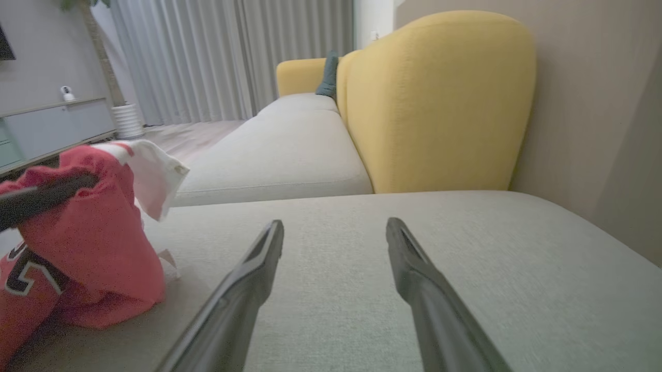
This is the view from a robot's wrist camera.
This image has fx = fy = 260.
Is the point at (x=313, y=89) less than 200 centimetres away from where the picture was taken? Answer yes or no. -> no
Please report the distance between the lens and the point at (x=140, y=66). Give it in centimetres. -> approx. 324.4 centimetres
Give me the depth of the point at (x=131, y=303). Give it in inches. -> approx. 8.6 inches
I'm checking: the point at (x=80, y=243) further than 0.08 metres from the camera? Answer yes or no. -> yes
